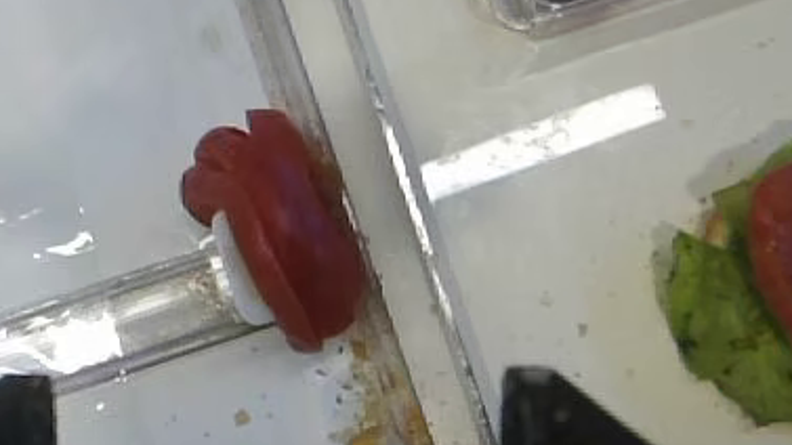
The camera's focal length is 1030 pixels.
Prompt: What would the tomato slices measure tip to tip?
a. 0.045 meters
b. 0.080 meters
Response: b. 0.080 meters

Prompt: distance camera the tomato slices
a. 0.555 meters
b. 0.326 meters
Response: b. 0.326 meters

